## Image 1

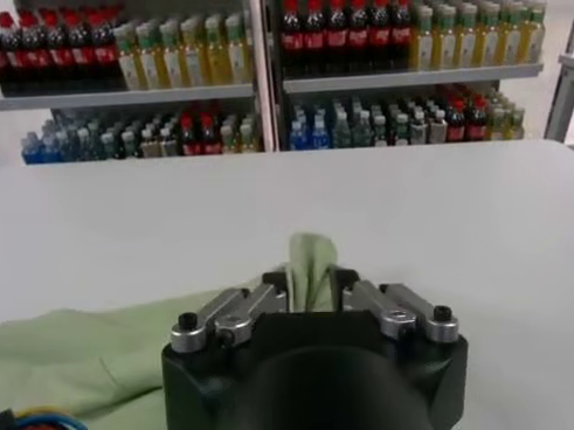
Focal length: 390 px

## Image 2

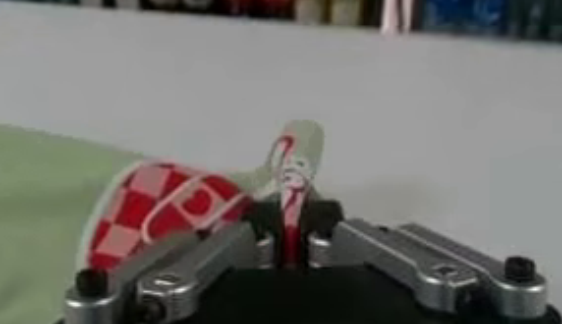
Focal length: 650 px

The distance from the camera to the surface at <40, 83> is 1.1 ft.
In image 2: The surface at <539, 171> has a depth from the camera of 0.9 ft.
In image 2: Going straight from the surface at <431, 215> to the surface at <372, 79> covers 0.4 ft.
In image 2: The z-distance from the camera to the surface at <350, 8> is 4.0 ft.
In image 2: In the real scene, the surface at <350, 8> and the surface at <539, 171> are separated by 3.3 ft, point to point.
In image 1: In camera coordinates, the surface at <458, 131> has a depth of 4.4 ft.
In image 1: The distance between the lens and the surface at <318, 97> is 5.1 ft.
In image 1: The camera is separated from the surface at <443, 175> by 1.6 ft.
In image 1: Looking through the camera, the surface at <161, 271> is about 1.2 ft away.
